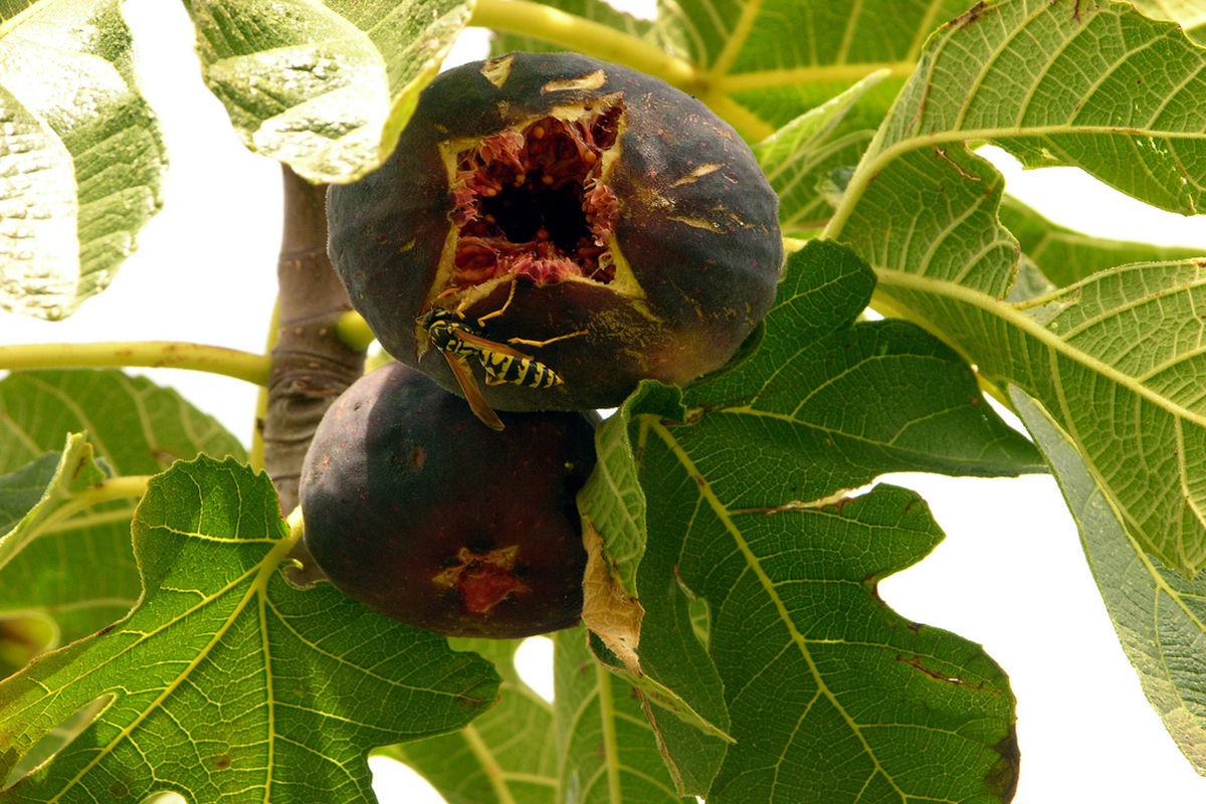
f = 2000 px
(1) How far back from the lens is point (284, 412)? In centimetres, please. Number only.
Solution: 28.0
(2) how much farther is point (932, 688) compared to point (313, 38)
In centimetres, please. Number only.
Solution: 6.0
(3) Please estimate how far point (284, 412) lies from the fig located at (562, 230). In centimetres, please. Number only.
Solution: 8.3
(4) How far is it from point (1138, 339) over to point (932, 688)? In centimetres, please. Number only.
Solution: 5.2
